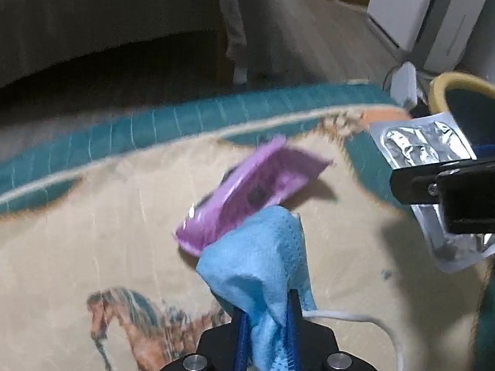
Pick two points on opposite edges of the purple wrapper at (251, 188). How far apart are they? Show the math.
True span ~ 10.0 cm
Opposite edges: (178, 243), (303, 150)
Span in pixels = sqrt((303 - 178)**2 + (243 - 150)**2) = 156 px
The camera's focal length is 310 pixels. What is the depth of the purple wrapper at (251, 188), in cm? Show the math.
Distance from the camera = focal length * true span / span in pixels = 310 * 10.0 / 156 = 19.9 cm
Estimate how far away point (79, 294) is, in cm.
16.6
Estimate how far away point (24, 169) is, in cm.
19.7
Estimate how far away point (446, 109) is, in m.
0.255
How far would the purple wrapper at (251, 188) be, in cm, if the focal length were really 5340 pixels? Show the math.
Distance from the camera = focal length * true span / span in pixels = 5340 * 10.0 / 156 = 342.3 cm
